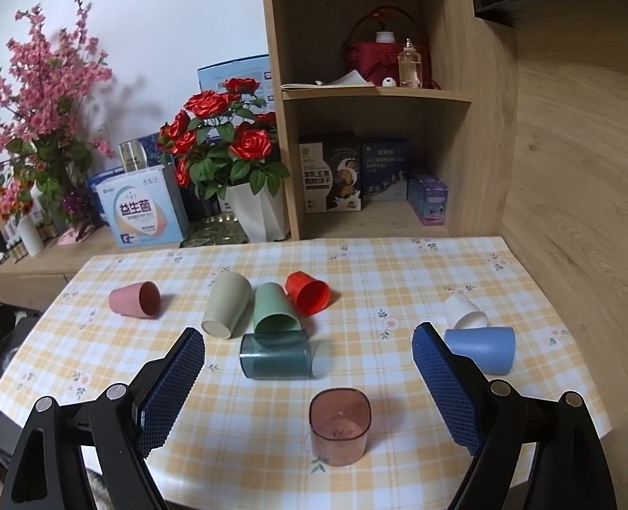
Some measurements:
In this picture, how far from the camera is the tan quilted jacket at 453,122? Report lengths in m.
not in this picture
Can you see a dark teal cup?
yep
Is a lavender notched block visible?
nope
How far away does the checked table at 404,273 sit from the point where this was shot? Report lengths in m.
0.579
